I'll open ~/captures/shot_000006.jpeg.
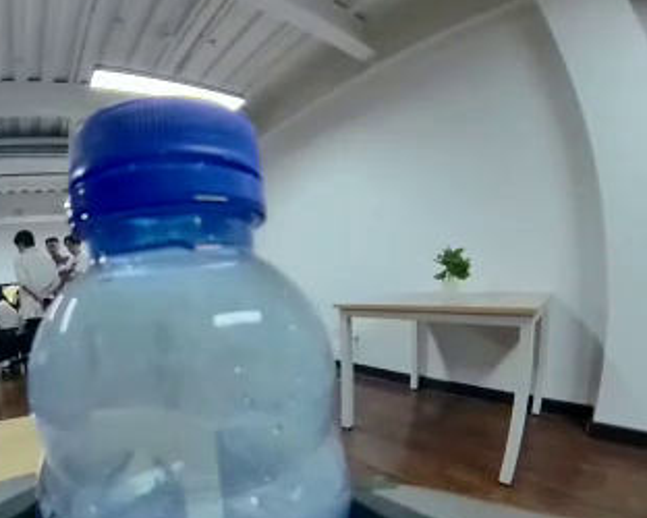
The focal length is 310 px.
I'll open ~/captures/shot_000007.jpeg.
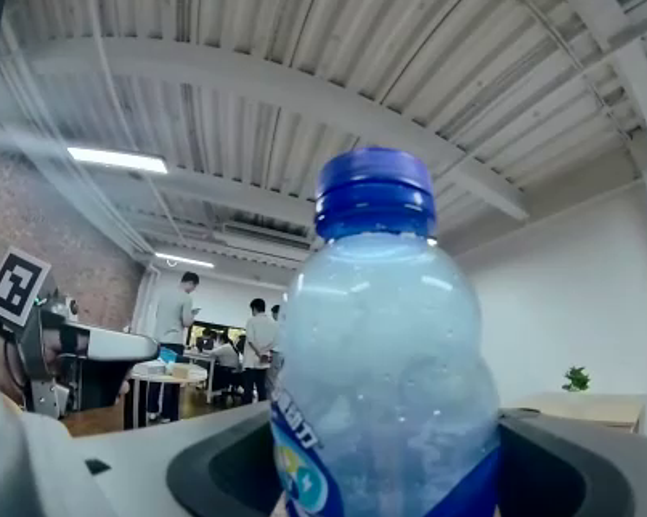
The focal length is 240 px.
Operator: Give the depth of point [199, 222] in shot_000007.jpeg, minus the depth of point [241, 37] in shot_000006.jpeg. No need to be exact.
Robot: 2.0 m
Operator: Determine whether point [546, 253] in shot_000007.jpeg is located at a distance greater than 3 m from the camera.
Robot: No
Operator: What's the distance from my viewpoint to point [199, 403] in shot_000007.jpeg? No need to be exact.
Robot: 3.3 m
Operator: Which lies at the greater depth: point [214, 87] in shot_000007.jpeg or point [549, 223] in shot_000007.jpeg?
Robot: Point [549, 223] in shot_000007.jpeg
